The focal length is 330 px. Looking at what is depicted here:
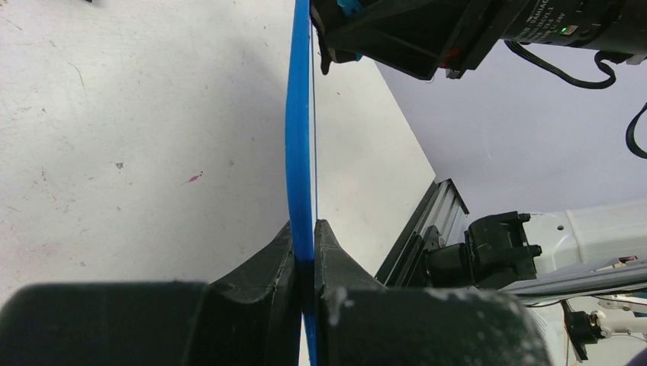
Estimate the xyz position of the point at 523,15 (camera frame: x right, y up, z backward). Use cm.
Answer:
(11.2, 9.5, -18.1)

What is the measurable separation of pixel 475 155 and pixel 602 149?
209mm

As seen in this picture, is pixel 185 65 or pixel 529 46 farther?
pixel 529 46

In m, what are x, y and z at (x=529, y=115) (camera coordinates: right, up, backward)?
(0.393, 0.136, -0.619)

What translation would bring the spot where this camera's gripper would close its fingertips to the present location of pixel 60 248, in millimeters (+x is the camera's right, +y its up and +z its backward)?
(-142, -18, -35)

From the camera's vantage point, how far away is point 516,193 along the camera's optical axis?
684 millimetres

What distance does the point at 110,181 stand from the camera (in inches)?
8.53

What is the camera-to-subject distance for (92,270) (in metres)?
0.191

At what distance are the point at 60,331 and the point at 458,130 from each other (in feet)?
2.432

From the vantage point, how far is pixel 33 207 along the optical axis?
18.2 cm

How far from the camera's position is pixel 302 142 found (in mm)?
84

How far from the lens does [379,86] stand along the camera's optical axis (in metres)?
0.644

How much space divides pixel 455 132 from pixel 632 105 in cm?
28.0

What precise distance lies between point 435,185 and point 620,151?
1.036 ft

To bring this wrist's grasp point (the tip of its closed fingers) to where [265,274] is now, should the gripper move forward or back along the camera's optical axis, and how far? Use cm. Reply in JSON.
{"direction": "back", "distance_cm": 6.6}

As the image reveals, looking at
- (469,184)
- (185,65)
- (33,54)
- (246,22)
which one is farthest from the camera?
(469,184)

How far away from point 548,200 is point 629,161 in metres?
0.139

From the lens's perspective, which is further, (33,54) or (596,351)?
(596,351)

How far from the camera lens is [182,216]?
24.6cm

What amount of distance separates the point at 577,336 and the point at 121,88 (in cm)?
145.3

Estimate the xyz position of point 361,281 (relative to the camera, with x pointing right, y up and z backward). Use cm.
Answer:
(0.9, -2.3, -7.9)

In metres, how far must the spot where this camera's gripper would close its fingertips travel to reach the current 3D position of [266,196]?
0.175

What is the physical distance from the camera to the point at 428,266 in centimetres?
48.1

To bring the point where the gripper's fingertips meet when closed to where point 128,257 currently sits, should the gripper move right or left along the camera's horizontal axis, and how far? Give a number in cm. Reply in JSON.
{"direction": "left", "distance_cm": 11.8}

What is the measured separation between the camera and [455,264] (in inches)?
17.86

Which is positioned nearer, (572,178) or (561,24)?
(561,24)

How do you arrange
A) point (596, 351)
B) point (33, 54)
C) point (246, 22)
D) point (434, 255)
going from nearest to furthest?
point (33, 54) < point (246, 22) < point (434, 255) < point (596, 351)
